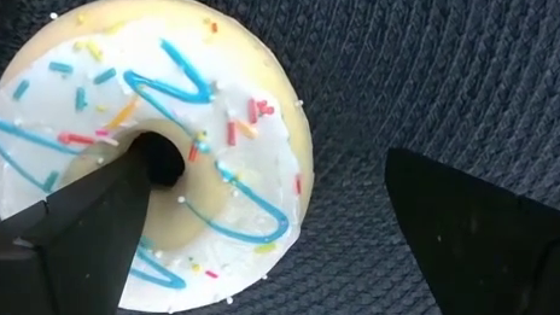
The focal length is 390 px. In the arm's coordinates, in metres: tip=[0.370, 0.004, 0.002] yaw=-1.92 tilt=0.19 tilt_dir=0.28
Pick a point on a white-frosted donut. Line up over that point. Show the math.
White-frosted donut: pixel (144, 64)
Spot straight below the gripper: (277, 169)
Gap right in the image: about -0.026 m
Gap up in the image: about 0.032 m
Image right, in the arm's axes = (cos(yaw), sin(yaw)) = (cos(-1.92), sin(-1.92)) = (-0.342, -0.940)
Image up, in the arm's axes = (-sin(yaw), cos(yaw)) = (0.940, -0.342)
Move = gap right * image right + gap up * image up = -0.026 * (-0.342, -0.940) + 0.032 * (0.940, -0.342) = (0.039, 0.013) m
Target = tip + move = (0.370, 0.004) + (0.039, 0.013) = (0.409, 0.017) m
Distance to move = sqrt(0.039^2 + 0.013^2) = 0.041 m
Lined up to begin with (within 0.02 m)? 0.041 >= 0.02, so no
